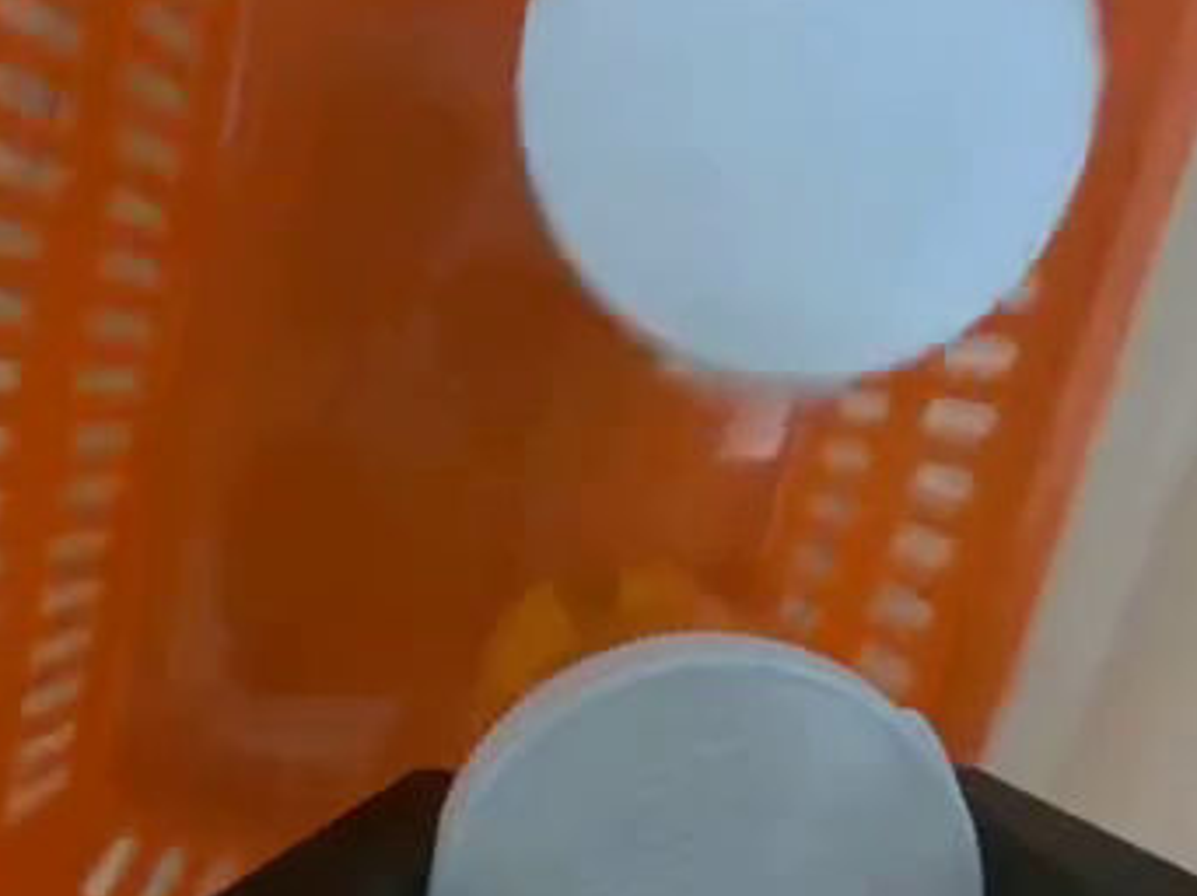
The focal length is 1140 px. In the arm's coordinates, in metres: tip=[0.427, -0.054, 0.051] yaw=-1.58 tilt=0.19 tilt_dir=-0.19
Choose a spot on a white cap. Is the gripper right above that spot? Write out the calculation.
White cap: at (708, 894)
Going straight down, the gripper lands at: (692, 810)
Error right in the picture ≈ -0.001 m
Error up in the picture ≈ 0.000 m
Picture right, in the arm's axes = (cos(yaw), sin(yaw)) = (cos(-1.58), sin(-1.58)) = (-0.009, -1.000)
Picture up, in the arm's axes = (-sin(yaw), cos(yaw)) = (1.000, -0.009)
Move = error right * picture right + error up * picture up = -0.001 * (-0.009, -1.000) + 0.000 * (1.000, -0.009) = (0.000, 0.001) m
Target = tip + move = (0.427, -0.054) + (0.000, 0.001) = (0.427, -0.053) m
Length of the move = sqrt(0.000^2 + 0.001^2) = 0.001 m
Lined up (within 0.02 m)? 0.001 < 0.02, so yes
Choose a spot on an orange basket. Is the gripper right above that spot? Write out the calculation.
Orange basket: at (257, 453)
Going straight down, the gripper lands at: (692, 810)
Error right in the picture ≈ -0.053 m
Error up in the picture ≈ 0.033 m
Picture right, in the arm's axes = (cos(yaw), sin(yaw)) = (cos(-1.58), sin(-1.58)) = (-0.009, -1.000)
Picture up, in the arm's axes = (-sin(yaw), cos(yaw)) = (1.000, -0.009)
Move = error right * picture right + error up * picture up = -0.053 * (-0.009, -1.000) + 0.033 * (1.000, -0.009) = (0.033, 0.053) m
Target = tip + move = (0.427, -0.054) + (0.033, 0.053) = (0.460, -0.001) m
Length of the move = sqrt(0.033^2 + 0.053^2) = 0.062 m
Lined up (within 0.02 m)? 0.062 >= 0.02, so no
